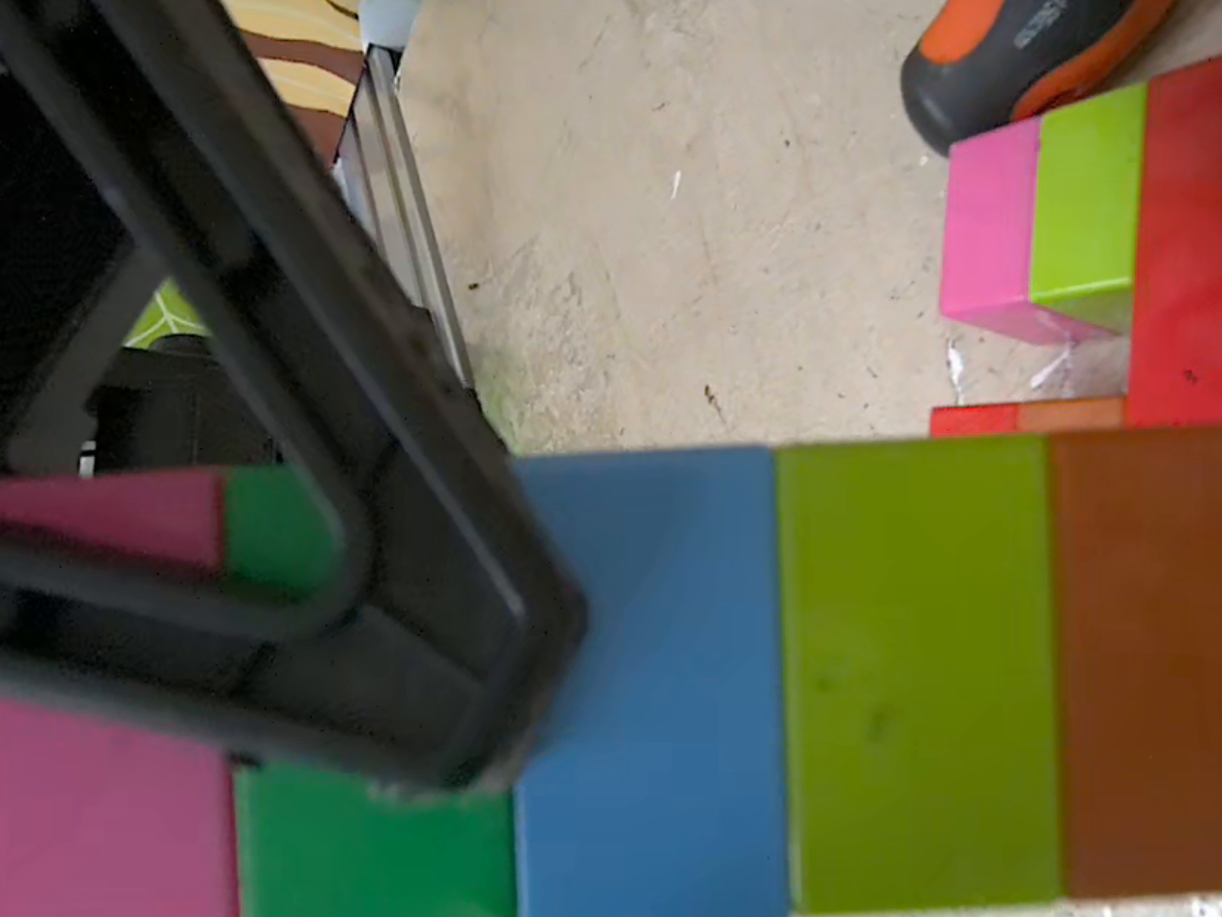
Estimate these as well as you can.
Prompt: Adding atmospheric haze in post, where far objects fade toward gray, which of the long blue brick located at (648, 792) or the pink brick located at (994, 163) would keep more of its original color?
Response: the long blue brick

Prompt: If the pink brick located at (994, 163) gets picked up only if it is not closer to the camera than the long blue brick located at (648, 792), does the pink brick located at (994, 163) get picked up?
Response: yes

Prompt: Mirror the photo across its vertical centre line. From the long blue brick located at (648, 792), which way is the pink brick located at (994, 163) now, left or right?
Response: left

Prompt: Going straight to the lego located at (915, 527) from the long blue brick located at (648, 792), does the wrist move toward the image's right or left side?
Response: right

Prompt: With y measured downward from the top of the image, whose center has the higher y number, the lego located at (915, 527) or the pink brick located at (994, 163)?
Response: the lego

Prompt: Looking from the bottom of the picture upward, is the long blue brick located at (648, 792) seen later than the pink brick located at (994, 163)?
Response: no

